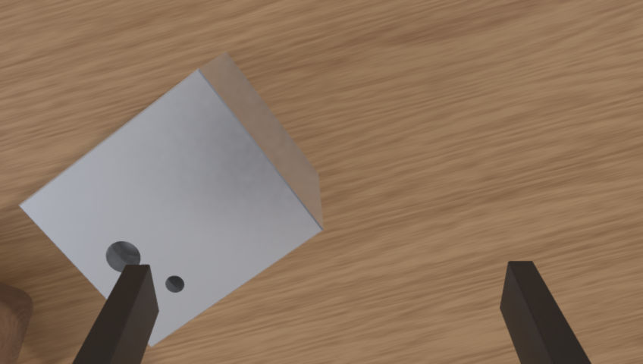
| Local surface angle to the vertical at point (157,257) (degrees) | 90 degrees |
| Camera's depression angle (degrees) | 73 degrees |
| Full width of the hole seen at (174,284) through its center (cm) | 0.6 centimeters |
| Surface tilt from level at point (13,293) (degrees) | 90 degrees |
